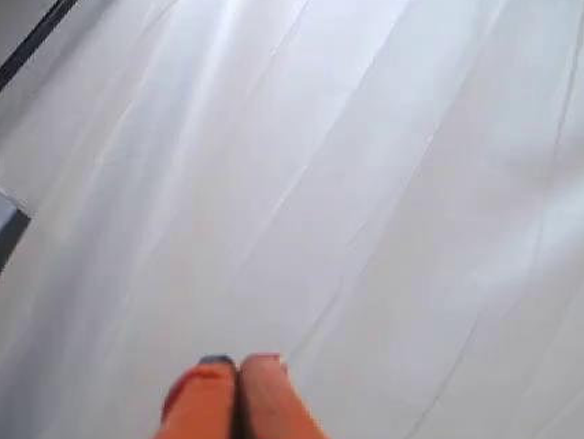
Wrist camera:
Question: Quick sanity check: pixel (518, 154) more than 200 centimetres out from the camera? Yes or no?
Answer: no

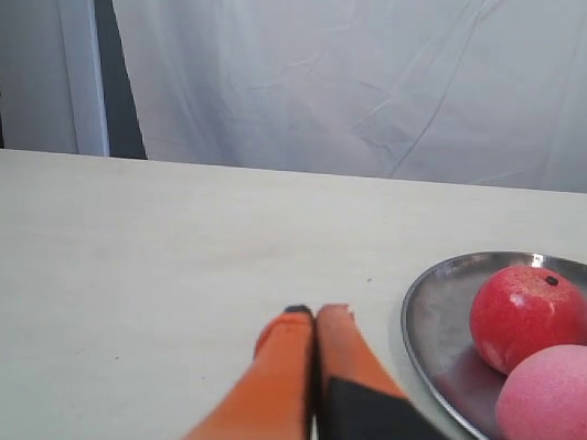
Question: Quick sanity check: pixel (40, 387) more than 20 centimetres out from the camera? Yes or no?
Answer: yes

